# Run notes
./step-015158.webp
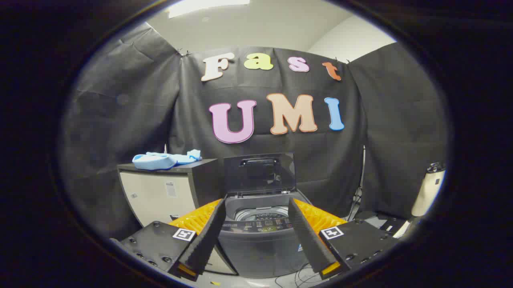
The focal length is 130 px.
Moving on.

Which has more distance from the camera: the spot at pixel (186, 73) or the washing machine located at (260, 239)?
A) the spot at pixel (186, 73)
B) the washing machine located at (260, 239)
A
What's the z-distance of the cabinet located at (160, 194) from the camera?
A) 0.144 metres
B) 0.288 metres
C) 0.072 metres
B
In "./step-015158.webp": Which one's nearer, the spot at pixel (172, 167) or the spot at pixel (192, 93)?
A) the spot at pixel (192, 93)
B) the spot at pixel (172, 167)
B
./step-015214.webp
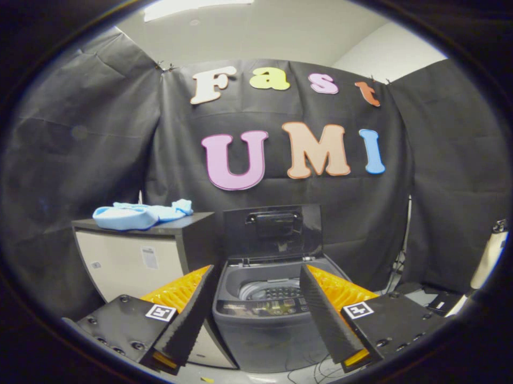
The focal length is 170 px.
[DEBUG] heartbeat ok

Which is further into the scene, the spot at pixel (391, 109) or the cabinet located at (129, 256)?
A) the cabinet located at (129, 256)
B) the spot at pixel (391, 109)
B
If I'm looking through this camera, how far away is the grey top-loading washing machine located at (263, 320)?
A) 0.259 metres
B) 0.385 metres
A
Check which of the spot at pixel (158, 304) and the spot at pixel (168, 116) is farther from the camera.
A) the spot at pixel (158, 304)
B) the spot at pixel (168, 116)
B
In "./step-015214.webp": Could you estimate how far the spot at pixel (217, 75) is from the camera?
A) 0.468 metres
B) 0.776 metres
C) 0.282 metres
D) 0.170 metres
B
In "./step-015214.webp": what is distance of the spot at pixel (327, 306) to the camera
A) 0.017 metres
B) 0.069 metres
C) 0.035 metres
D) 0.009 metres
B
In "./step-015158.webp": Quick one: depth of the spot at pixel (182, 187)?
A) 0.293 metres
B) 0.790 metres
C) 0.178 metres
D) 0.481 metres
A
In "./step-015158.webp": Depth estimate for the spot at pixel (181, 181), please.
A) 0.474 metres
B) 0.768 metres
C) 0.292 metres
C
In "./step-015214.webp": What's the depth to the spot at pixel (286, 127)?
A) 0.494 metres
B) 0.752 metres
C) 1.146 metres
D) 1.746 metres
B
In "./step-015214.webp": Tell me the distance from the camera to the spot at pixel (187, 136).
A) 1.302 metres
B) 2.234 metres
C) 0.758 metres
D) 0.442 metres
C
